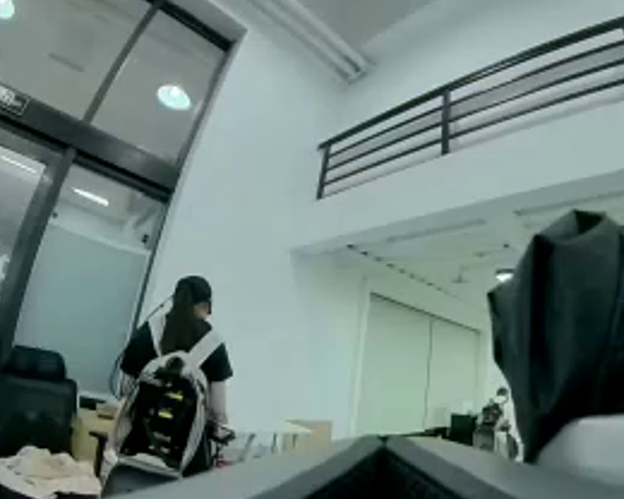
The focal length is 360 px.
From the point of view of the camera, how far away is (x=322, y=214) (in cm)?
343.7

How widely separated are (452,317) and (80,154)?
5280mm

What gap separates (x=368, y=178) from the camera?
3.429 meters

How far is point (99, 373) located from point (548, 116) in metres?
3.903

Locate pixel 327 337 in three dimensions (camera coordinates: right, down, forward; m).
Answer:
(0.153, 0.940, 3.835)

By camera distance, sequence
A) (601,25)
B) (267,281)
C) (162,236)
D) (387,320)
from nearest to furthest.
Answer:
1. (601,25)
2. (162,236)
3. (267,281)
4. (387,320)

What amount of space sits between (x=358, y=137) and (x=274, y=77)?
116.7 centimetres

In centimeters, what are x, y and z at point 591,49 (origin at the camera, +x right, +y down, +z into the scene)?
(193.2, -149.2, 193.9)

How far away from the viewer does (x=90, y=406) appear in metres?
2.596

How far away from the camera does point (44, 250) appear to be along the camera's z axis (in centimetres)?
261.3

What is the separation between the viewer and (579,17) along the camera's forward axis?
6.882ft

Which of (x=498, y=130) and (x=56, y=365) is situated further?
(x=498, y=130)

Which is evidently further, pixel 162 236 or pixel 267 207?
pixel 267 207

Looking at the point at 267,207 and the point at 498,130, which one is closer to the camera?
the point at 498,130

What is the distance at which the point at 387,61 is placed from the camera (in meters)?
3.926

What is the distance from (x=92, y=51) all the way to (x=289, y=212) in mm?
2429

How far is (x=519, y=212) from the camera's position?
2.580 meters

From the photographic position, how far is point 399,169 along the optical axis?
3.109m

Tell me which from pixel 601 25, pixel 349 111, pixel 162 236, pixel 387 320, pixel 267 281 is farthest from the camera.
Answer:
pixel 387 320

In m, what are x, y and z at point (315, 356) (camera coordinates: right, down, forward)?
(0.019, 1.105, 3.685)

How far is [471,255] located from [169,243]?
9.647ft

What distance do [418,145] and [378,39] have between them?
72.25 inches

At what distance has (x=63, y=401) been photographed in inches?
74.60
